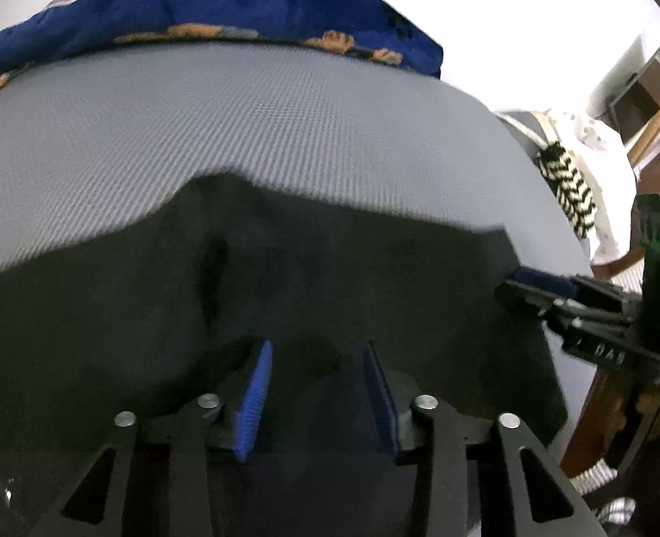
Q: Say whether point [163, 327] is located less than 5 cm from the camera that shot this.
[A] Yes
[B] No
A: B
Q: Of the two, point [219, 283] and point [315, 273], which one is farther back?
[A] point [219, 283]
[B] point [315, 273]
A: B
Q: camera distance: point [338, 49] less than point [538, 190]?
[A] No
[B] Yes
A: B
